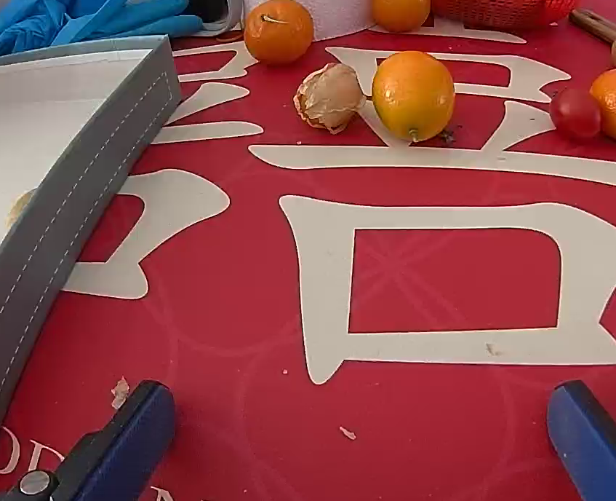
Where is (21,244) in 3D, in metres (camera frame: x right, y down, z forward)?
(-0.091, -0.002, 0.120)

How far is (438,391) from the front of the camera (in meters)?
0.112

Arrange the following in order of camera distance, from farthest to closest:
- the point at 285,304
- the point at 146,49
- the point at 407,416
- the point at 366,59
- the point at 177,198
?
the point at 366,59, the point at 146,49, the point at 177,198, the point at 285,304, the point at 407,416

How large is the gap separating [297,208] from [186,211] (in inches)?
1.62

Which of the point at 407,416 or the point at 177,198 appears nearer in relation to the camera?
the point at 407,416

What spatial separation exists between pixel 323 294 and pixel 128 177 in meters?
0.101

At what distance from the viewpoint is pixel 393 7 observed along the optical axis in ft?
0.704

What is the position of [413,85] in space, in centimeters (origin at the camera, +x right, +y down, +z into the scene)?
(3.8, -6.1, 15.4)

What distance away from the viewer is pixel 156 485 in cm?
10.3

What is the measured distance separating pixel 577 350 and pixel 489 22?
0.206 meters

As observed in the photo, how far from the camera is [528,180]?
15.6 cm

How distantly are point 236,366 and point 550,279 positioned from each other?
4.00 inches

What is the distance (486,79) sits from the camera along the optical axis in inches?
7.88

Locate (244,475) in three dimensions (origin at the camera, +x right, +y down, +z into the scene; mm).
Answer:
(-17, 57, 104)

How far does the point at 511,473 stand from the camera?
0.096 meters

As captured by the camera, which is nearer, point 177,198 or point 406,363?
point 406,363

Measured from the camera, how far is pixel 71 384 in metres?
0.123

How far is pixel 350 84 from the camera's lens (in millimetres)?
166

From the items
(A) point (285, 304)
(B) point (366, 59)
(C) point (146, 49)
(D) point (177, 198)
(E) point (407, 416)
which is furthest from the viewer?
(B) point (366, 59)

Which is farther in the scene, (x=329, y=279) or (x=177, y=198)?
(x=177, y=198)

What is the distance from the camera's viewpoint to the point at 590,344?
11.4 centimetres

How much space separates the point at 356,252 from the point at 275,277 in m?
0.027

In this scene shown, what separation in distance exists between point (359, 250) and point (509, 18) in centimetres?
18.9
